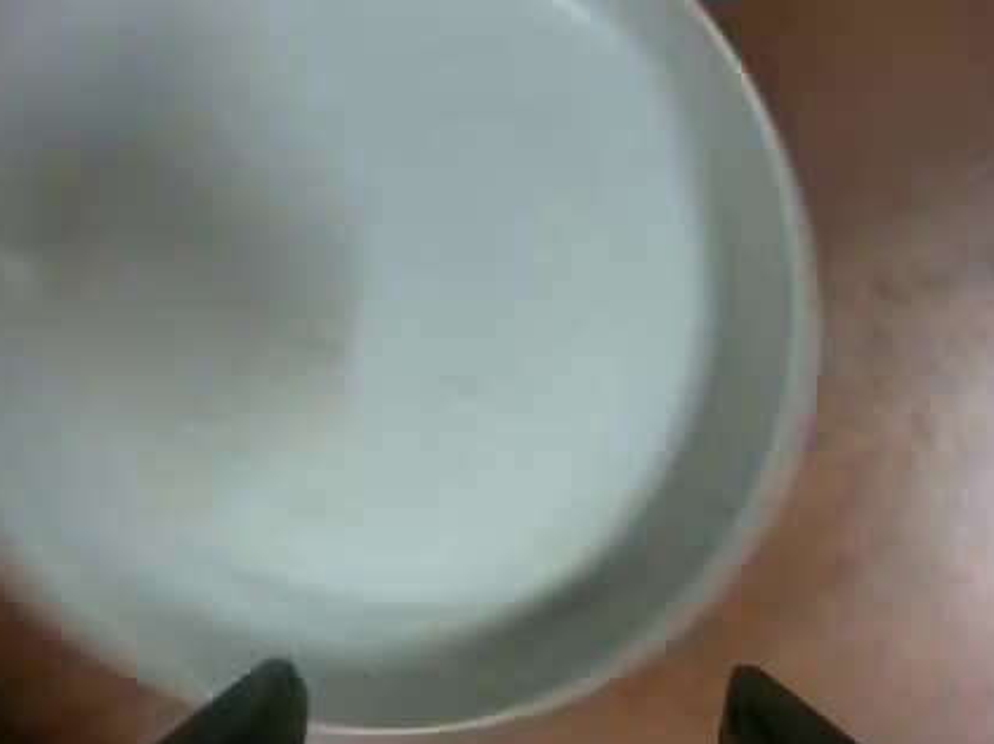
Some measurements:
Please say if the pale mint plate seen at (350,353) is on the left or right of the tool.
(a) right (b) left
(b) left

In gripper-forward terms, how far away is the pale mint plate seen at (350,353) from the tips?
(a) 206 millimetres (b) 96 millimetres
(b) 96 millimetres

